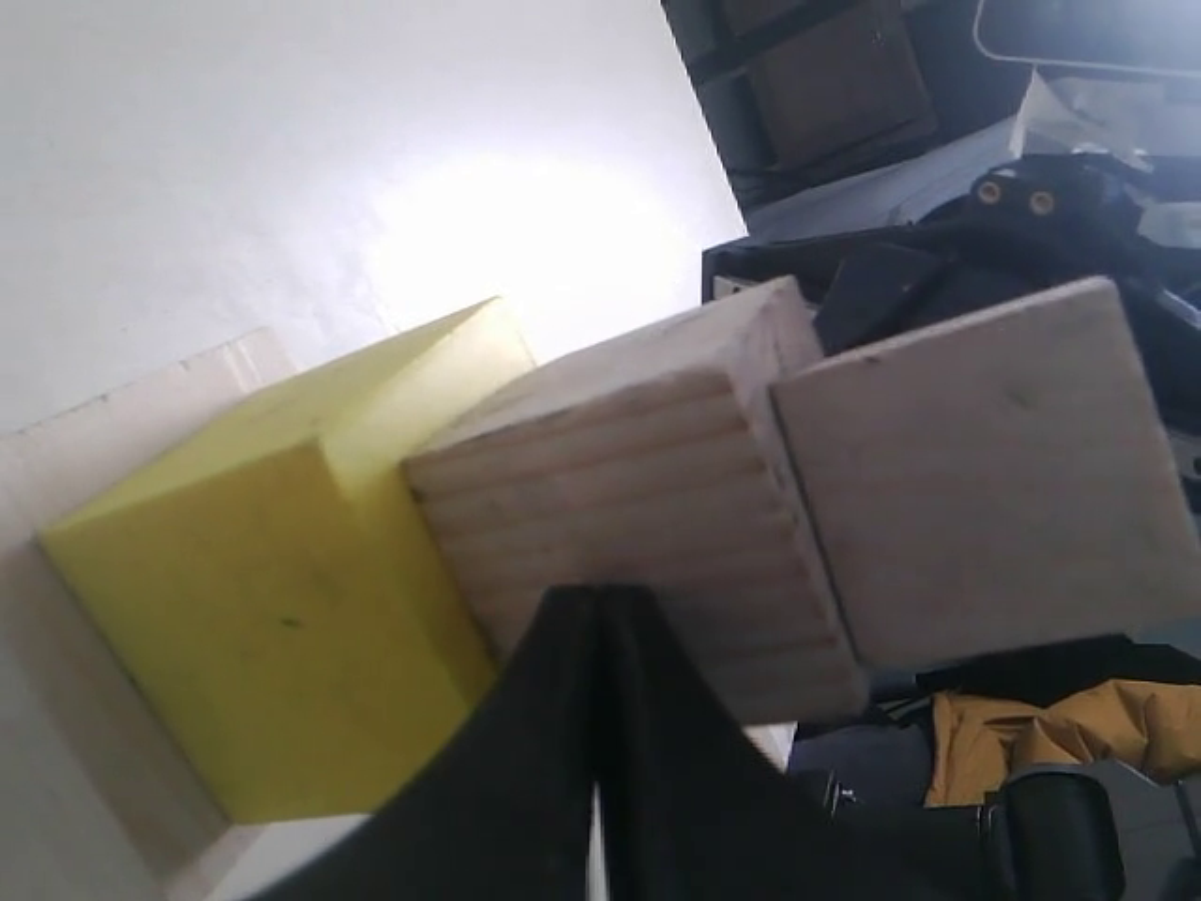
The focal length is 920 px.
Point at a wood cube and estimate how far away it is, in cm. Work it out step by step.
Pixel: (982, 455)
Endpoints: (940, 325), (1041, 642)
Size in the image = sqrt((1041 - 940)**2 + (642 - 325)**2) = 333 px
True size ~ 4.0 cm
Distance = focal length * true size / size in the image = 920 * 4.0 / 333 = 11.1 cm
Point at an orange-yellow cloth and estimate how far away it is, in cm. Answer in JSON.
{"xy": [1140, 723], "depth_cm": 135.5}
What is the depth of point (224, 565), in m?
0.134
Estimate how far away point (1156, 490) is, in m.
0.099
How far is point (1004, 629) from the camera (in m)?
0.111
